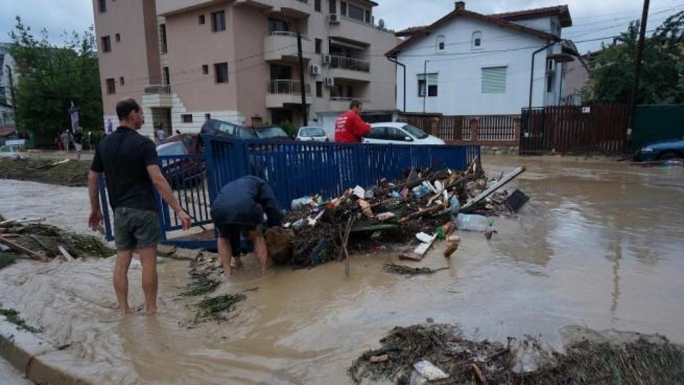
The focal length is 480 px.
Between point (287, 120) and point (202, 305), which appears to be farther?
point (287, 120)

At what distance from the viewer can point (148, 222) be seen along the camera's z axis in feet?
14.0

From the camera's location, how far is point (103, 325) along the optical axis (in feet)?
14.0

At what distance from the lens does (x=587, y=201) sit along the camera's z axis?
370 inches

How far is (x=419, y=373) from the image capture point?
9.72 ft

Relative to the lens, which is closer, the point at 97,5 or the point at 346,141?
the point at 346,141

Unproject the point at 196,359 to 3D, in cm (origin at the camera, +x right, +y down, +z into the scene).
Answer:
(-109, 124, 356)

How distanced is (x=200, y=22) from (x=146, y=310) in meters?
34.0

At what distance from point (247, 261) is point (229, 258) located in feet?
1.49

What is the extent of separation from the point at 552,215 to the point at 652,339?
4970mm

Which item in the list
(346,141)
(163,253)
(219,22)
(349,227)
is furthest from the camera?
(219,22)

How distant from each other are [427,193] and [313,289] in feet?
11.3

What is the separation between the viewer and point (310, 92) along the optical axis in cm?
3731

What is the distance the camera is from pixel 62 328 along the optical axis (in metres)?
4.34

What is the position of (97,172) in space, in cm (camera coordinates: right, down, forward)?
(-226, -18, 442)

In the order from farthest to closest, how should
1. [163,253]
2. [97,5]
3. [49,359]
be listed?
[97,5]
[163,253]
[49,359]

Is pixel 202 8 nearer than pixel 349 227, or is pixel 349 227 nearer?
pixel 349 227

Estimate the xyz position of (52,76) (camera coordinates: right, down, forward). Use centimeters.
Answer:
(-2482, -992, 4091)

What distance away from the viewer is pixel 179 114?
36938 mm

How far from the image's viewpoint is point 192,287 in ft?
17.3

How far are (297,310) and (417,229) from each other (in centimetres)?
247

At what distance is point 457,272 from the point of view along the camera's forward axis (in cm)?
500

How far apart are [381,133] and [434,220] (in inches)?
460
